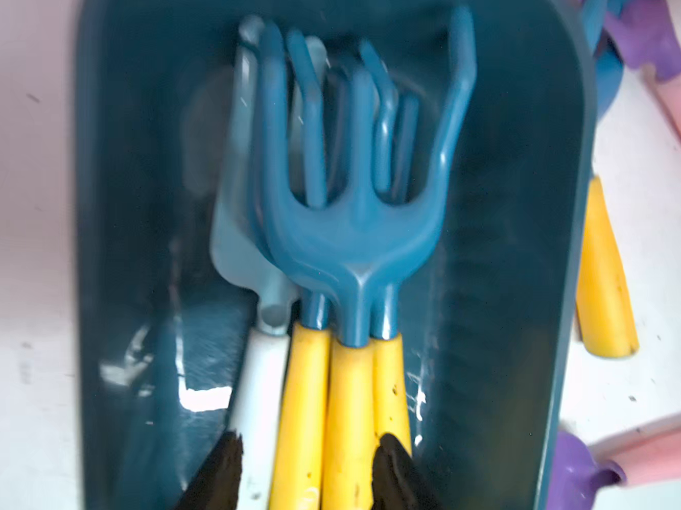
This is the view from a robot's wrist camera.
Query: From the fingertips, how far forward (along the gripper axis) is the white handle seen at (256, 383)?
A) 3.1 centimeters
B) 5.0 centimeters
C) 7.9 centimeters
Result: B) 5.0 centimeters
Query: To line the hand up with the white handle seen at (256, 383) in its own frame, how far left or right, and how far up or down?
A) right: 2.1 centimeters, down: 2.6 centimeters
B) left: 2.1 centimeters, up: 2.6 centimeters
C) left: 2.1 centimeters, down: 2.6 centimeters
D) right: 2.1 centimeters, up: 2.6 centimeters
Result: C) left: 2.1 centimeters, down: 2.6 centimeters
